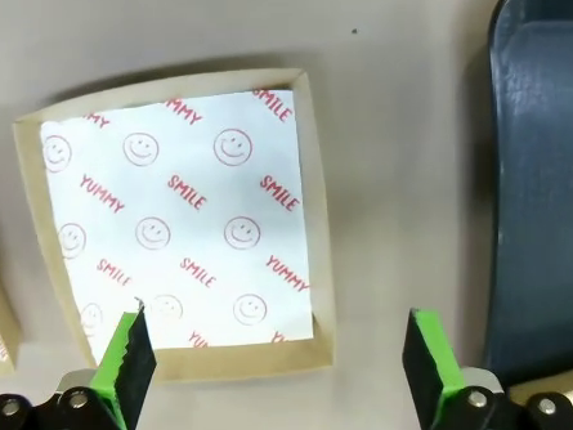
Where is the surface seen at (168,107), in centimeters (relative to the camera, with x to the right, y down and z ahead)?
(-5.4, -4.9, 20.3)

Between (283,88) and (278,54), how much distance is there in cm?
1.5

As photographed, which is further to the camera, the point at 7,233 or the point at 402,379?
the point at 402,379

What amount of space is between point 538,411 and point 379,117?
153 mm

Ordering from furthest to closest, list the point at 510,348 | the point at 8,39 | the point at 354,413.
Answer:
1. the point at 354,413
2. the point at 510,348
3. the point at 8,39

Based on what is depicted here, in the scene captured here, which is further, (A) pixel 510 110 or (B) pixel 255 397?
(B) pixel 255 397

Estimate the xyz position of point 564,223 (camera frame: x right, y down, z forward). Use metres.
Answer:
(0.152, 0.006, 0.225)

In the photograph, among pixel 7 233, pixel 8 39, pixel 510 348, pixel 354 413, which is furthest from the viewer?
pixel 354 413

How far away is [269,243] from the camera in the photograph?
0.232 m

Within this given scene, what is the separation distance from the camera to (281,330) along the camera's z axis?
0.246 metres

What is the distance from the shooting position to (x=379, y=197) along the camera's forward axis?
225 millimetres

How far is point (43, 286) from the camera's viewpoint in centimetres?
24.2

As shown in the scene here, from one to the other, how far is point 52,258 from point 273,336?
0.403 ft

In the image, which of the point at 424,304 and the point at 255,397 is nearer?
the point at 424,304

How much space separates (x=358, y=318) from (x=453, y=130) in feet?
0.365

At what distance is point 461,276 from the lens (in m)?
0.241

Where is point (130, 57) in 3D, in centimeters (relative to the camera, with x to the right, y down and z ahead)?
(-7.2, -7.3, 19.9)

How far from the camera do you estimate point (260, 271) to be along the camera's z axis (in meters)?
0.237

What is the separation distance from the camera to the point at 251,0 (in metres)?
0.191

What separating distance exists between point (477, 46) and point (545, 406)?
0.168 meters

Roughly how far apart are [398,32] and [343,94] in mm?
39

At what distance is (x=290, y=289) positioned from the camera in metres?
0.240

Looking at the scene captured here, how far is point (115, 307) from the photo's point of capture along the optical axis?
24.1 centimetres
